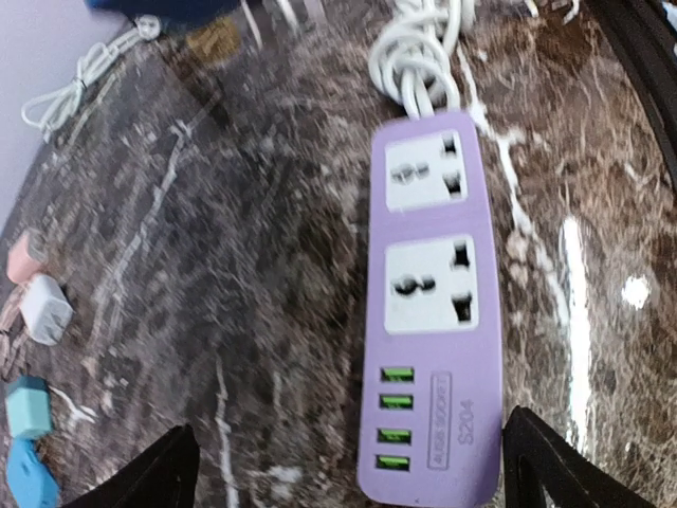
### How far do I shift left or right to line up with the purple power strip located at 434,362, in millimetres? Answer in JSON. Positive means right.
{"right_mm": 32}

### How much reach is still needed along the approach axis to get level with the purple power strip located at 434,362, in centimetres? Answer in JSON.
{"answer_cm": 2.6}

